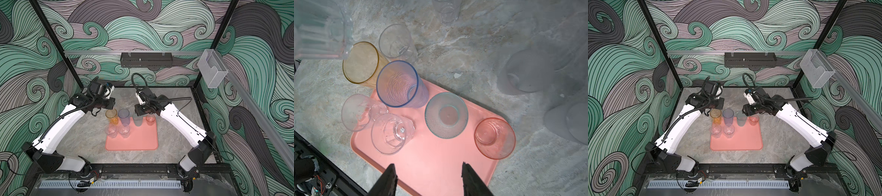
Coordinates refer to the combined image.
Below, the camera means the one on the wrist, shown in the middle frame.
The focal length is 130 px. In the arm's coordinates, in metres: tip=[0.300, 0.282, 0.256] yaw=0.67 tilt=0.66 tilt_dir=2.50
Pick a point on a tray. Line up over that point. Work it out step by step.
Tray: pixel (437, 173)
Going straight down, the gripper lands at: (444, 136)
Gap right in the picture: about -0.020 m
Gap up in the picture: about -0.088 m
Picture right, in the arm's axes = (cos(yaw), sin(yaw)) = (cos(0.67), sin(0.67)) = (0.784, 0.621)
Picture up, in the arm's axes = (-sin(yaw), cos(yaw)) = (-0.621, 0.784)
Move = gap right * picture right + gap up * picture up = -0.020 * (0.784, 0.621) + (-0.088) * (-0.621, 0.784) = (0.039, -0.081) m
Target = tip + move = (0.300, 0.282) + (0.039, -0.081) = (0.339, 0.201) m
Length of the move = sqrt(0.039^2 + (-0.081)^2) = 0.090 m
Lined up to begin with (within 0.02 m)? 0.090 >= 0.02, so no
